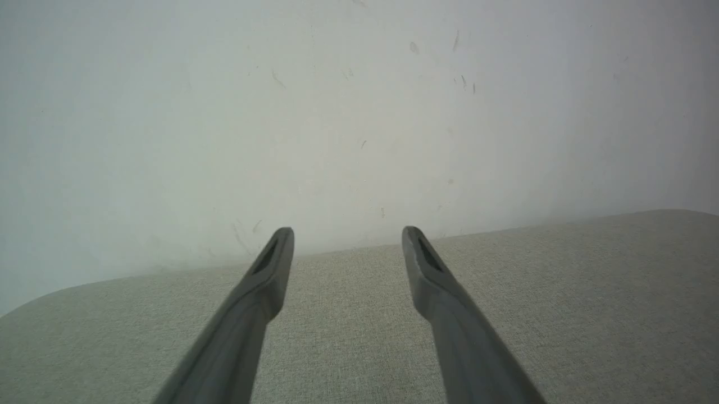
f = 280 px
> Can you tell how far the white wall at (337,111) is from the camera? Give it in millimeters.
roughly 419 mm
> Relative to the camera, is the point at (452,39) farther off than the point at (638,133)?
no
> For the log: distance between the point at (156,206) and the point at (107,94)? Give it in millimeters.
roughly 185 mm
